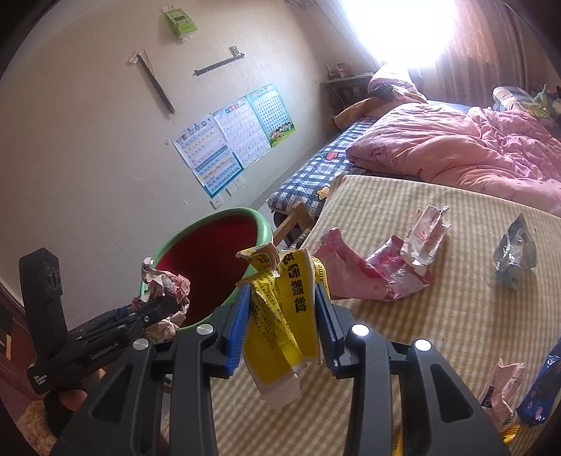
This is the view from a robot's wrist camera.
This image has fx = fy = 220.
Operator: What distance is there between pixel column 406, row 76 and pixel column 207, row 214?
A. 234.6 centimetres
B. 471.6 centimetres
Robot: A
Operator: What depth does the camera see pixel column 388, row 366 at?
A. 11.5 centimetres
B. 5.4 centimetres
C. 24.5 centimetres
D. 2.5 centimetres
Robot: B
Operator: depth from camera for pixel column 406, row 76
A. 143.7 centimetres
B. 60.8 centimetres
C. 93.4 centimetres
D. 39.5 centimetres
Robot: A
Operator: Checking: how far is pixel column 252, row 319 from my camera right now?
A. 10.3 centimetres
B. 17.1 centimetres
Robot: A
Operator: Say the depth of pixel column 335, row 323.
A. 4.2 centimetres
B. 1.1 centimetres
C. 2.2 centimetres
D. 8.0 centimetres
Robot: D
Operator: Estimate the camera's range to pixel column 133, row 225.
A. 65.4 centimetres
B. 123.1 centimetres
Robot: B
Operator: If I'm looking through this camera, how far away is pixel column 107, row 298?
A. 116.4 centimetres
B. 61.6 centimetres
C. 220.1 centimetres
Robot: A
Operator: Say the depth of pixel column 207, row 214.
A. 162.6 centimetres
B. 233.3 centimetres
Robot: A
